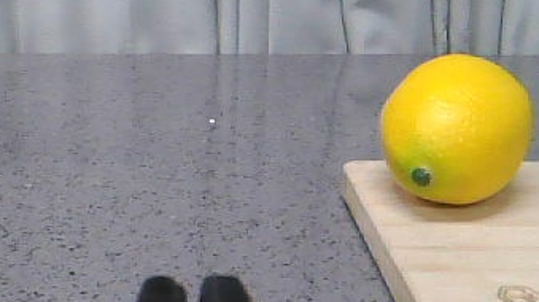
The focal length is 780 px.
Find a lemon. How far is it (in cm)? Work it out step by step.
Location: (458, 116)
Edges: (390, 96), (521, 161)
Apparent span = sqrt((521 - 390)**2 + (161 - 96)**2) = 146 px
Physical span ~ 6.4 cm
Depth = focal length * physical span / apparent span = 780 * 6.4 / 146 = 34.2 cm
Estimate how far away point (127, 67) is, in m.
0.69
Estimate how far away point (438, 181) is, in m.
0.34
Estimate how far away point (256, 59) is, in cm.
71.5
